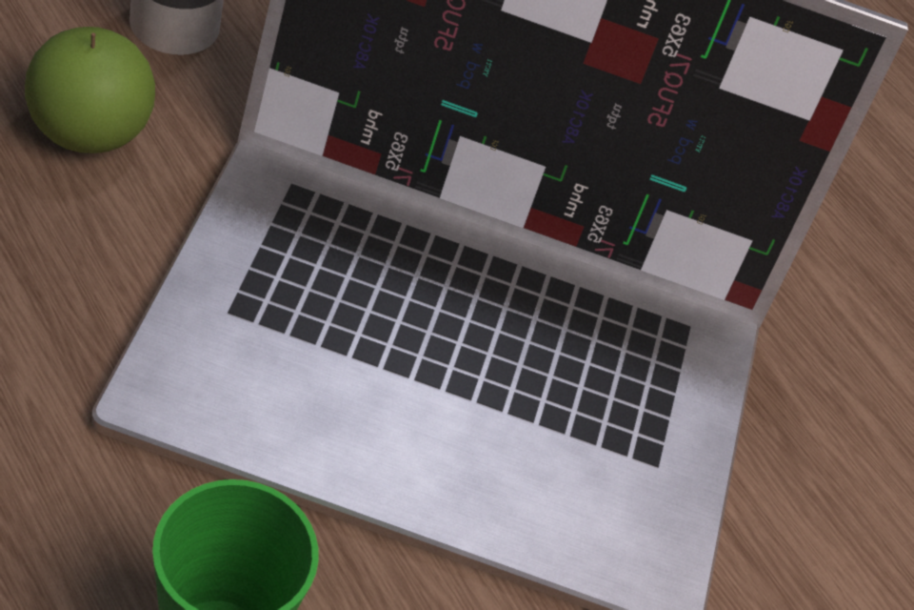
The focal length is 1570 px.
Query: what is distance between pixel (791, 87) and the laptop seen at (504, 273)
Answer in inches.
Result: ~8.1 inches
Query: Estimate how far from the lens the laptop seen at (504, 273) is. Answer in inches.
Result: ~38.1 inches
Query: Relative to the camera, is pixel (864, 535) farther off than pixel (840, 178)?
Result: no
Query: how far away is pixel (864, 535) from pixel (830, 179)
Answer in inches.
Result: ~8.2 inches
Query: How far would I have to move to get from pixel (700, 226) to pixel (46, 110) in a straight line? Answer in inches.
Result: ~15.6 inches
